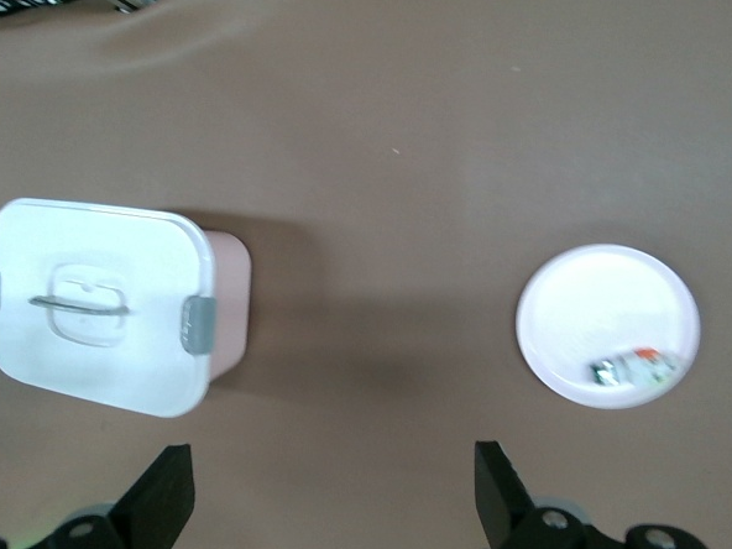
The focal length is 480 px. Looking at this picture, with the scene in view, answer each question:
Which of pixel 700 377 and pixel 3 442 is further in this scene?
pixel 3 442

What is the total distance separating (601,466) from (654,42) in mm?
484

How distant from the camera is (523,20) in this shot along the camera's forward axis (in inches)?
21.74

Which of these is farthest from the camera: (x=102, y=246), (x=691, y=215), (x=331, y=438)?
(x=331, y=438)

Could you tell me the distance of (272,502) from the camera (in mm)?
697

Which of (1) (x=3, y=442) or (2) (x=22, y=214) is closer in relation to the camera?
(2) (x=22, y=214)

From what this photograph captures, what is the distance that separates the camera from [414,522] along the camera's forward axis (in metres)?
0.64

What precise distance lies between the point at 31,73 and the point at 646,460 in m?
1.04

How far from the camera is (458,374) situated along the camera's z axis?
60.5cm

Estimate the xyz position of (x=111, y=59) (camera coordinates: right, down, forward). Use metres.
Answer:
(-0.384, -0.325, 0.719)

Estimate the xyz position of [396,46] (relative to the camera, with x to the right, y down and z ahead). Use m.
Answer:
(0.038, -0.285, 0.597)

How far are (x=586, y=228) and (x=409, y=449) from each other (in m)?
0.35

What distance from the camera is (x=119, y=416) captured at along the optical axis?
76.6 cm

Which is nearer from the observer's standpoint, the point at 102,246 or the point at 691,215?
the point at 691,215

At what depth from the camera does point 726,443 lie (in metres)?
0.52

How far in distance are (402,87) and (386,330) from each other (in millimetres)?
310

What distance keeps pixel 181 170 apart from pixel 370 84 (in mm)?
303

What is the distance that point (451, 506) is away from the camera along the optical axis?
620 millimetres

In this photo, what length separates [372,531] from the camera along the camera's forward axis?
65.5cm

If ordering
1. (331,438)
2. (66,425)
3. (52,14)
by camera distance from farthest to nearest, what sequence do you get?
(66,425) > (52,14) > (331,438)

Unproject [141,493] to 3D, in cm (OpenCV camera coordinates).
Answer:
(-5.6, 5.5, 11.8)

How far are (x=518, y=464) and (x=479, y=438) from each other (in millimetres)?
56

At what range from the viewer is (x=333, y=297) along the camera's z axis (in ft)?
2.12
